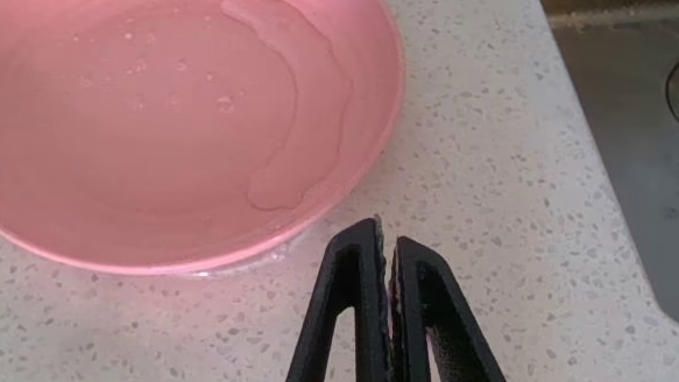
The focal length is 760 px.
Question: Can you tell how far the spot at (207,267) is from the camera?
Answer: 0.27 meters

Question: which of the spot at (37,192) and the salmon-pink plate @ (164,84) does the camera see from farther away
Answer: the salmon-pink plate @ (164,84)

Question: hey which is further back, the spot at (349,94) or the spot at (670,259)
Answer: the spot at (670,259)

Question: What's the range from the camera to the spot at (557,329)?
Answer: 0.29 meters

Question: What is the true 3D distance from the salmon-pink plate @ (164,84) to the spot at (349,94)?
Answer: 0.09 meters

